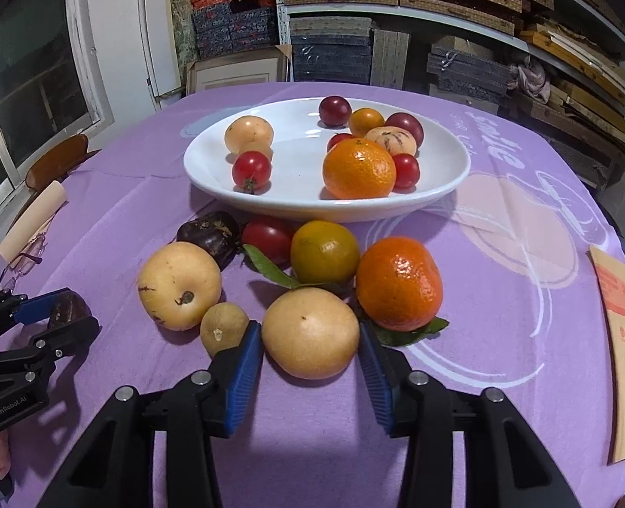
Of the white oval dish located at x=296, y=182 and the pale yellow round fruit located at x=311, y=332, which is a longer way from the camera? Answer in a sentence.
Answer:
Between the white oval dish located at x=296, y=182 and the pale yellow round fruit located at x=311, y=332, the greater distance from the camera belongs to the white oval dish.
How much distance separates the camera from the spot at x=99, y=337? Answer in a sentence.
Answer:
Relative to the camera, the spot at x=99, y=337 sits at a depth of 0.129m.
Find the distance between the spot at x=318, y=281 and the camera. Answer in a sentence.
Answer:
Relative to the camera, the spot at x=318, y=281 sits at a depth of 0.129m.
